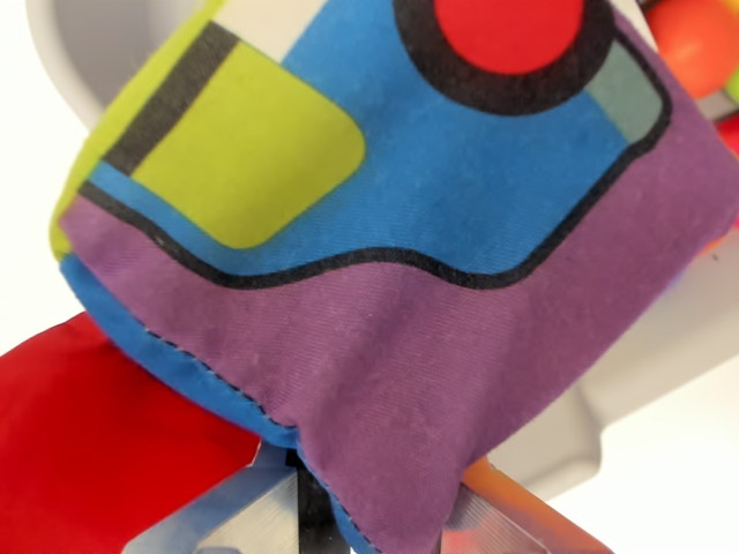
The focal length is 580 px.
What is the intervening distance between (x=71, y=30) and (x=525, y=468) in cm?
43.2

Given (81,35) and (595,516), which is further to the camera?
(595,516)

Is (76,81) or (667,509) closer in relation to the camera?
(76,81)

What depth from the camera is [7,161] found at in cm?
47.0

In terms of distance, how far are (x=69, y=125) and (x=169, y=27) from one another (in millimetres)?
112

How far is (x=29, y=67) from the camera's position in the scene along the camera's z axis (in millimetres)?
446

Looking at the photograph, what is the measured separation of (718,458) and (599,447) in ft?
0.544

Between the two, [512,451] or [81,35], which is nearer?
[81,35]

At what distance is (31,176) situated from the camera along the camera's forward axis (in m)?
0.474

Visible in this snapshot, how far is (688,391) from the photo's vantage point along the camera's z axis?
50.8cm

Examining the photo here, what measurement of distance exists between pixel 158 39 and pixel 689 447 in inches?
22.16

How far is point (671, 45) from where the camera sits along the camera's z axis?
1.261ft

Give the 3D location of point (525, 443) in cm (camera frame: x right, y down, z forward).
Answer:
(11.4, 12.8, 45.6)

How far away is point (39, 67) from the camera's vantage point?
1.466ft

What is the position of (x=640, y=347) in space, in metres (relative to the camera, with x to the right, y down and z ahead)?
(0.214, 0.056, 0.482)

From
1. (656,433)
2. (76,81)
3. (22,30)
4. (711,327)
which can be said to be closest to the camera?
(76,81)

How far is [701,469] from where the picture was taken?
0.544 m

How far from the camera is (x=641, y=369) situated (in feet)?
1.573

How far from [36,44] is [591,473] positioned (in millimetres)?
473

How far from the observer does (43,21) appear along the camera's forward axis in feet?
1.130

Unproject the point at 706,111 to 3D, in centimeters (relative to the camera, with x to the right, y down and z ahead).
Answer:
(25.3, -13.0, 45.5)

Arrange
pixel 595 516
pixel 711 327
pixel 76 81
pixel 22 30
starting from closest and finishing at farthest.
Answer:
pixel 76 81
pixel 22 30
pixel 711 327
pixel 595 516
